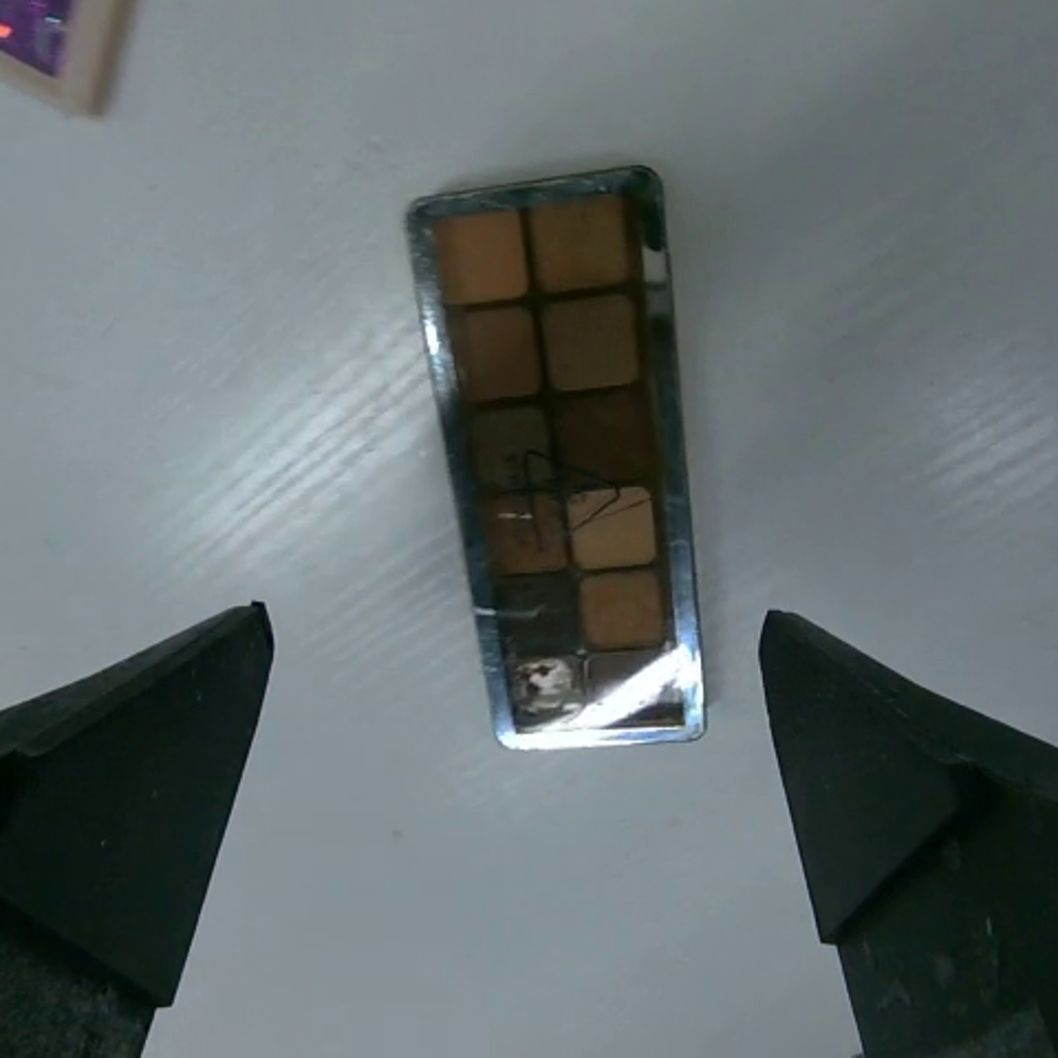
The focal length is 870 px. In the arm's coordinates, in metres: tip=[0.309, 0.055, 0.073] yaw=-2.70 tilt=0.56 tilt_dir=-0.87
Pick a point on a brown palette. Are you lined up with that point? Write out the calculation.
Brown palette: at (569, 452)
Going straight down, the gripper lands at: (558, 531)
Gap right in the image ≈ 0.002 m
Gap up in the image ≈ 0.018 m
Image right, in the arm's axes = (cos(yaw), sin(yaw)) = (cos(-2.70), sin(-2.70)) = (-0.904, -0.427)
Image up, in the arm's axes = (-sin(yaw), cos(yaw)) = (0.427, -0.904)
Move = gap right * image right + gap up * image up = 0.002 * (-0.904, -0.427) + 0.018 * (0.427, -0.904) = (0.006, -0.017) m
Target = tip + move = (0.309, 0.055) + (0.006, -0.017) = (0.315, 0.038) m
Length of the move = sqrt(0.006^2 + (-0.017)^2) = 0.018 m
Lined up (within 0.02 m)? 0.018 < 0.02, so yes
